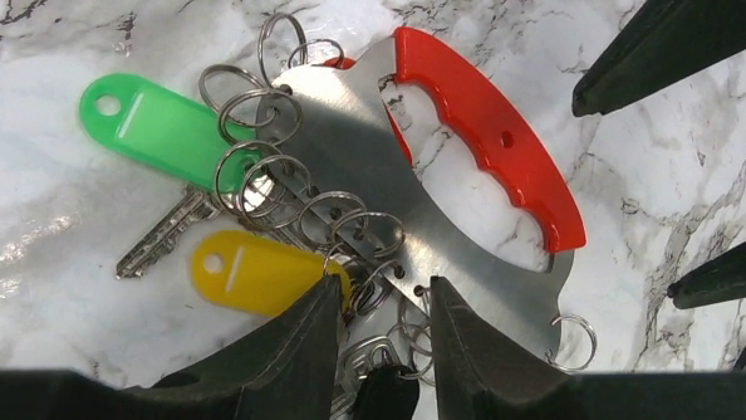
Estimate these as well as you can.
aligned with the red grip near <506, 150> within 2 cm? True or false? false
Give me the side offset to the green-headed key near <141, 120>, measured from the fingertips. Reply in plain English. For the fingers to line up with the green-headed key near <141, 120>, the hand should shift 6.6 cm to the left.
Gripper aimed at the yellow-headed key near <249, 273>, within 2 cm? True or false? false
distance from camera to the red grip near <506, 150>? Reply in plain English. The distance from the camera to the red grip near <506, 150> is 19.3 cm.
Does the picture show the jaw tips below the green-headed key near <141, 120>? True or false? True.
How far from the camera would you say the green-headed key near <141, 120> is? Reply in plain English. The green-headed key near <141, 120> sits 13.4 cm from the camera.
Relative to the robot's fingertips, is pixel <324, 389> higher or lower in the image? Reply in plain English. In the image, pixel <324, 389> appears lower than the robot's fingertips.
